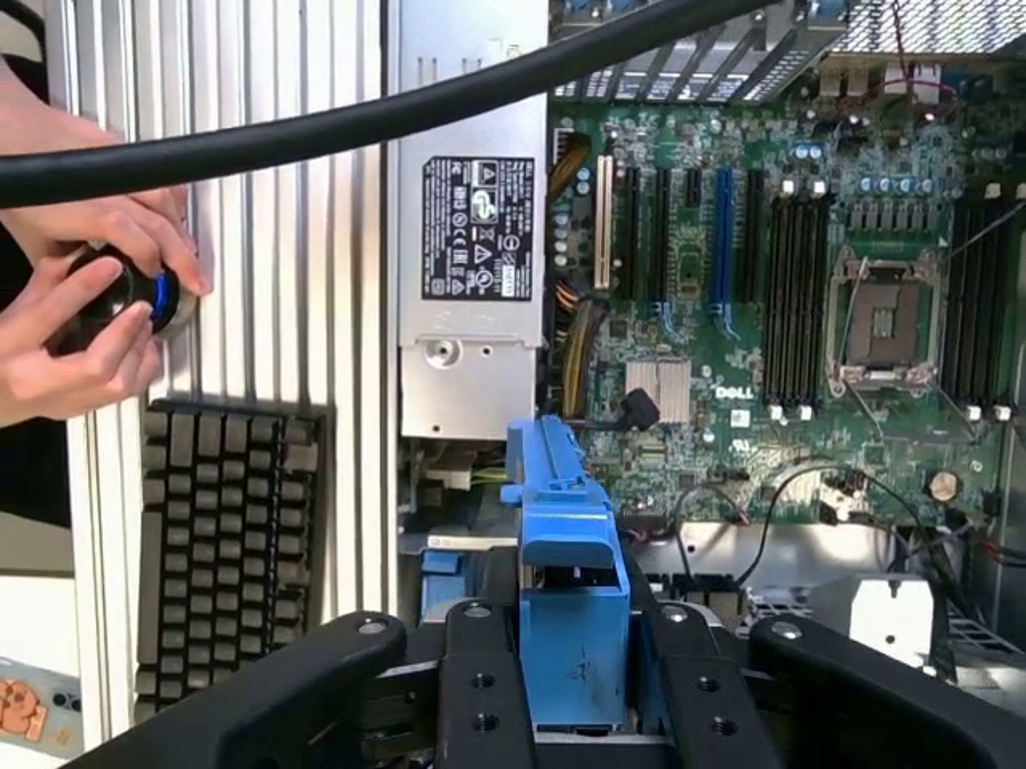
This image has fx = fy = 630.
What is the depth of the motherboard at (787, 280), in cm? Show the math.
True size ≈ 29.7 cm
Endpoints: (787, 96), (787, 521)
Size in the image = 521 - 96 = 425 px
Distance from the camera = focal length * true size / size in the image = 630 * 29.7 / 425 = 44.0 cm
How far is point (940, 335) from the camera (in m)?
0.438
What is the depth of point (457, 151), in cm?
28.5
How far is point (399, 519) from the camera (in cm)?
32.0
